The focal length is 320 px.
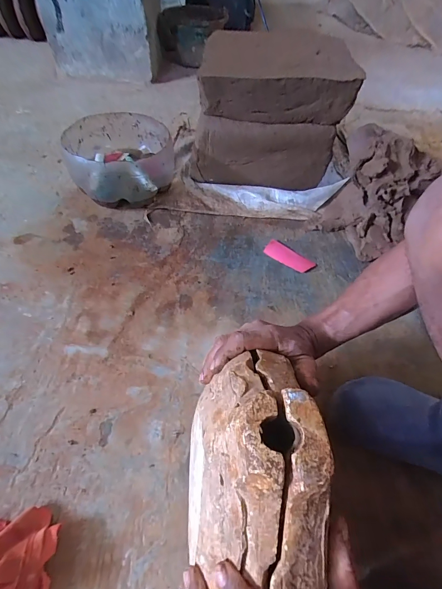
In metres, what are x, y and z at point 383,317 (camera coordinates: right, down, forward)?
(0.206, 0.029, 0.402)

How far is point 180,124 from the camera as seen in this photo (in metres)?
1.022

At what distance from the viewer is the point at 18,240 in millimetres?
671

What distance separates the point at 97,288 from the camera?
0.604 metres

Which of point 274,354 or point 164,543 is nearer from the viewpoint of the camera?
point 274,354

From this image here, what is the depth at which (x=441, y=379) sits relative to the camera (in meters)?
0.527

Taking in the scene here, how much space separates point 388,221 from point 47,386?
0.681m

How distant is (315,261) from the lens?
2.246ft

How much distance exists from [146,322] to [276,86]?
50.5 cm

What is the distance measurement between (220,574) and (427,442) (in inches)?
12.66

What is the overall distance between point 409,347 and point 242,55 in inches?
33.29

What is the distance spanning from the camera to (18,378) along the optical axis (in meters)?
0.492

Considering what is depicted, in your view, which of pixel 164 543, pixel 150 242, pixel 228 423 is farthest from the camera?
pixel 150 242

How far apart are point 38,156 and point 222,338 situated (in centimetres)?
82.5

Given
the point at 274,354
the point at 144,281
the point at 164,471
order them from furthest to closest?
the point at 144,281, the point at 164,471, the point at 274,354

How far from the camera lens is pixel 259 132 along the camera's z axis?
691mm

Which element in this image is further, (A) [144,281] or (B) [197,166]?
(B) [197,166]

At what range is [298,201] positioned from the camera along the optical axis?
0.773 m

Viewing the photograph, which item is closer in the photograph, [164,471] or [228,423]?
[228,423]

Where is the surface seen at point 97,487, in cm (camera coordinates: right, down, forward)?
(-16.4, 25.5, 41.8)

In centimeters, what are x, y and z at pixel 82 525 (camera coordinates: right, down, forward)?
(-17.2, 28.7, 39.3)

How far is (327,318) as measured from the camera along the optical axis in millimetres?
418

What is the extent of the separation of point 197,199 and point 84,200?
0.878 ft
